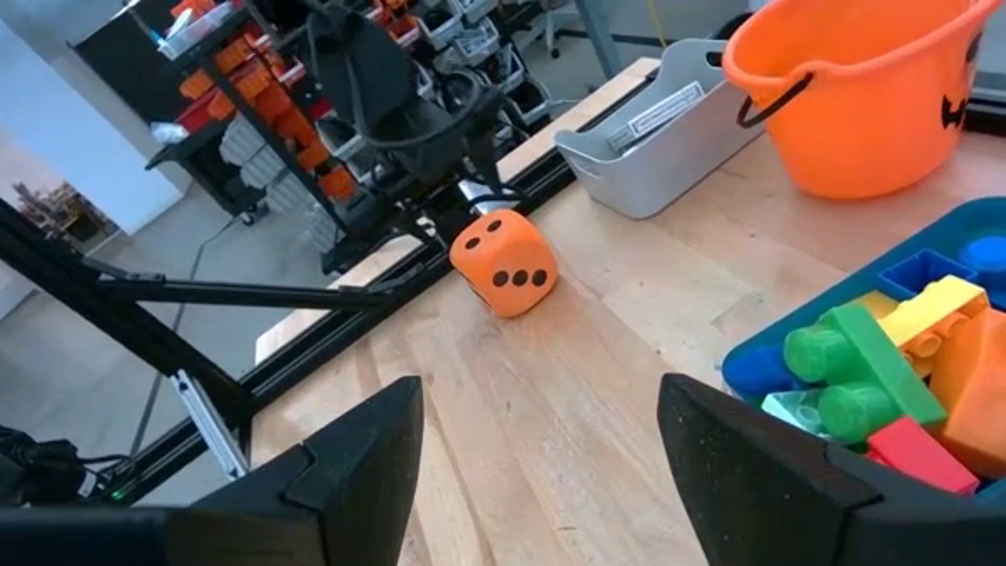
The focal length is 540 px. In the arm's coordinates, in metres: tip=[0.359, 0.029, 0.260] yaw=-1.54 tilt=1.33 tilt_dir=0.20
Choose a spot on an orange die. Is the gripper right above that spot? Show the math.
Orange die: pixel (505, 261)
Spot straight below the gripper: below the image
Gap right in the image ≈ -0.102 m
Gap up in the image ≈ 0.356 m
Image right, in the arm's axes = (cos(yaw), sin(yaw)) = (cos(-1.54), sin(-1.54)) = (0.031, -1.000)
Image up, in the arm's axes = (-sin(yaw), cos(yaw)) = (1.000, 0.031)
Move = gap right × image right + gap up × image up = -0.102 × (0.031, -1.000) + 0.356 × (1.000, 0.031) = (0.353, 0.113) m
Goal = tip + move = (0.359, 0.029) + (0.353, 0.113) = (0.712, 0.142) m
Length of the move = √(0.353² + 0.113²) = 0.371 m
Lined up (within 0.02 m)? 0.371 ≥ 0.02, so no
